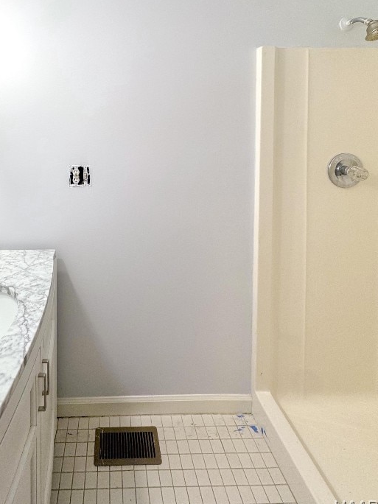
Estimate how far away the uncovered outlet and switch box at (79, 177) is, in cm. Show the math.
Edge pixels: (69, 176), (90, 176)
True size ≈ 9.3 cm
Apparent size = 90 - 69 = 21 px
Focal length ≈ 560 px
Distance = focal length · true size / apparent size = 560 · 9.3 / 21 = 248.0 cm
